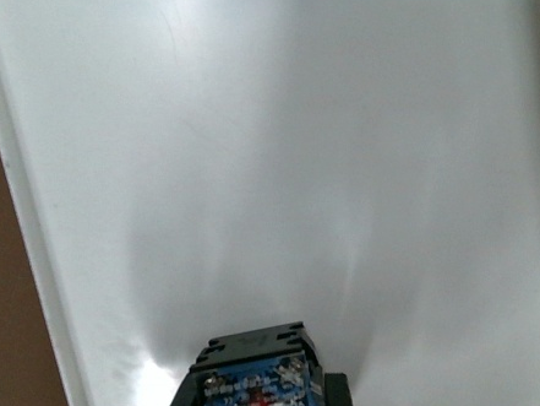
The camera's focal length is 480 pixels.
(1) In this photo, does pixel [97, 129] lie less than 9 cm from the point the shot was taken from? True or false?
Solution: False.
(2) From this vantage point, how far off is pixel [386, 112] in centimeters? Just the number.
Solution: 17.1
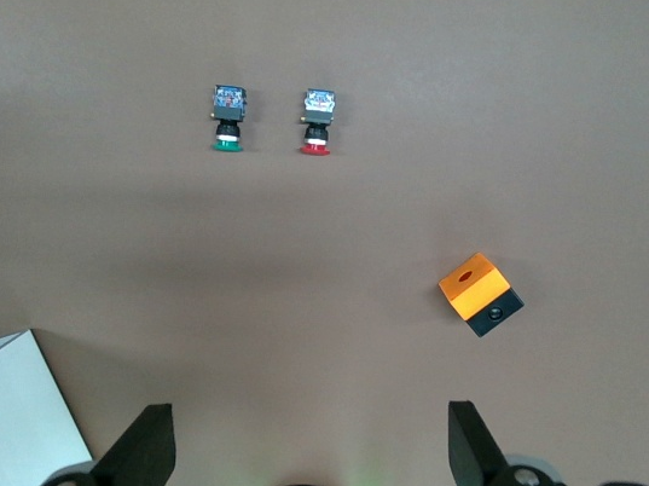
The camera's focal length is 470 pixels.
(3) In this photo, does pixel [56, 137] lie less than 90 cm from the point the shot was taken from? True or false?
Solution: True.
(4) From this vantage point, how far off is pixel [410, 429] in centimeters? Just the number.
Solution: 71.7
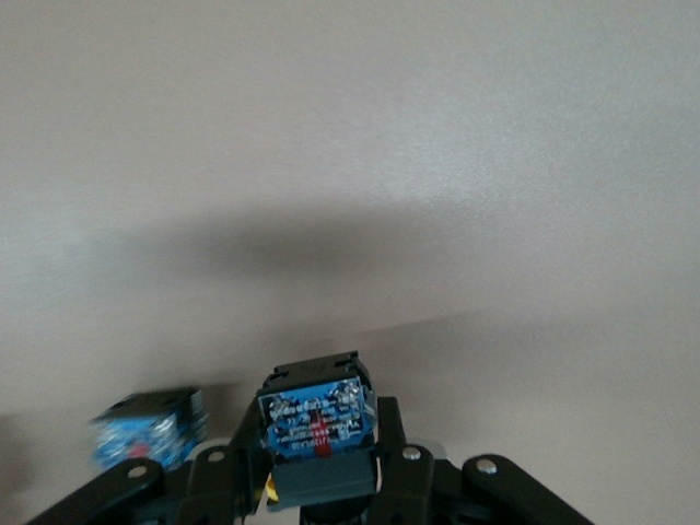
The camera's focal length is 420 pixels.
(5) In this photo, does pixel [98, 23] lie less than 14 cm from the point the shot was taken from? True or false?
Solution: False.
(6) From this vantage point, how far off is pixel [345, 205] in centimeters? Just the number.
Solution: 18.6
